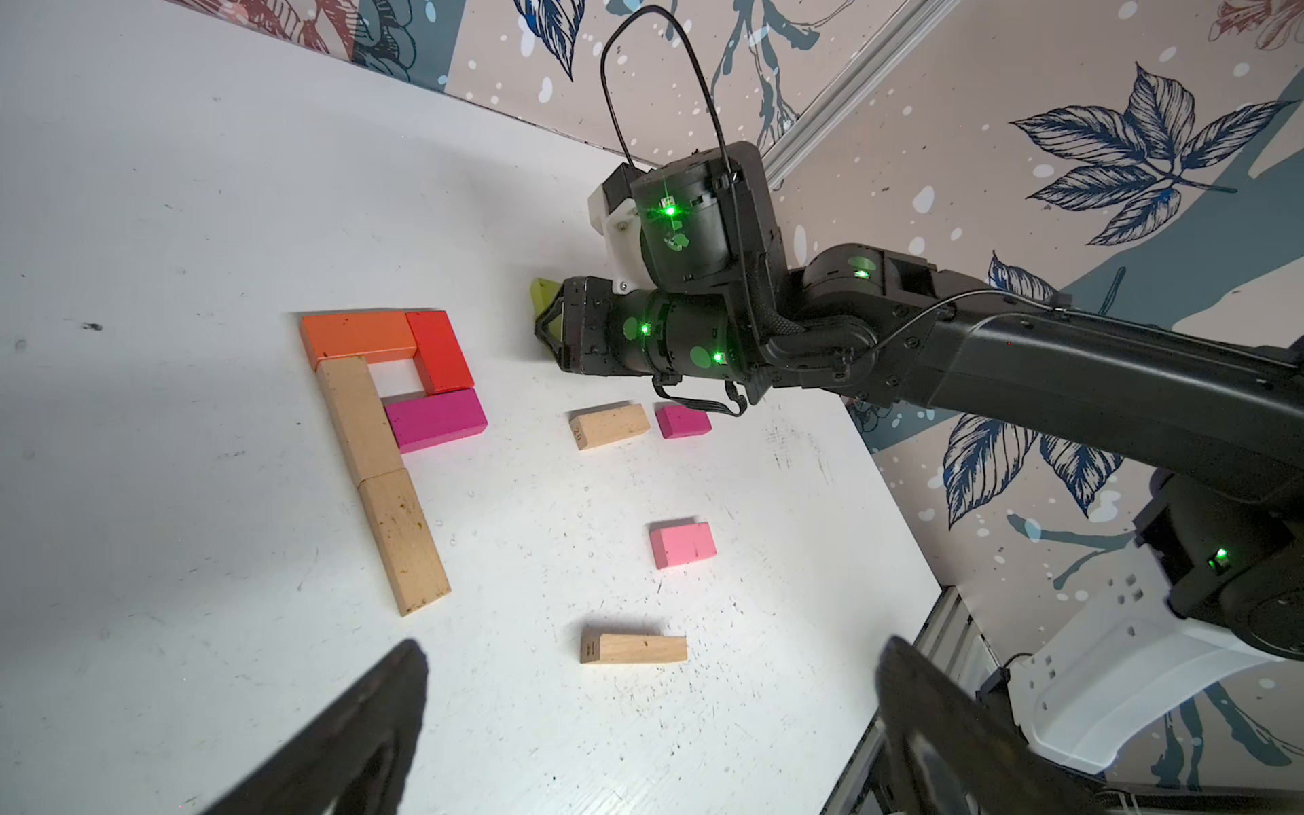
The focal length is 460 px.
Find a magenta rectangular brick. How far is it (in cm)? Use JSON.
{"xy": [432, 420], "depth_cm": 30.2}
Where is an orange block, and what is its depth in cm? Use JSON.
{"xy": [373, 335], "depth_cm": 30.1}
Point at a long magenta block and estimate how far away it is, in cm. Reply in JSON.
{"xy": [681, 422], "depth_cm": 45.6}
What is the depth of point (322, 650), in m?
0.231
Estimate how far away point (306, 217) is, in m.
0.325
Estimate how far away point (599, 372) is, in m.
0.338
